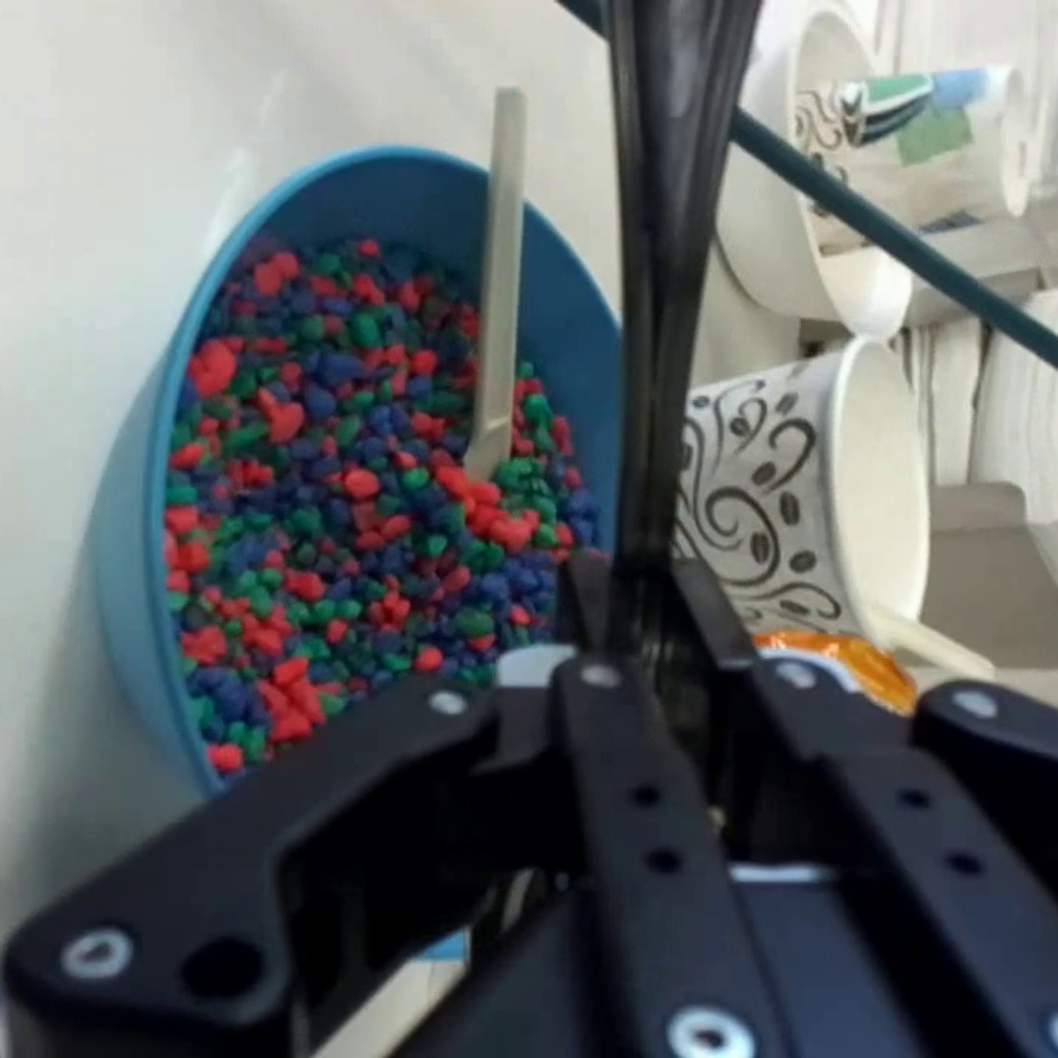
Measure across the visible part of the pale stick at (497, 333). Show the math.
Physical span ≈ 9.4 cm
Opposite edges: (485, 479), (518, 88)
Span in the image = sqrt((518 - 485)^2 + (479 - 88)^2) = 392 px
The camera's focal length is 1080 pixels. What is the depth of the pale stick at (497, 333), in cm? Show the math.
Distance from the camera = focal length * physical span / span in the image = 1080 * 9.4 / 392 = 25.9 cm
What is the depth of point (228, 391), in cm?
23.5
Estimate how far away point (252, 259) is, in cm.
22.5
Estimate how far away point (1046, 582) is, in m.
0.49
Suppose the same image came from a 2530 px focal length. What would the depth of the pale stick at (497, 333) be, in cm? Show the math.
Distance from the camera = focal length * physical span / span in the image = 2530 * 9.4 / 392 = 60.7 cm
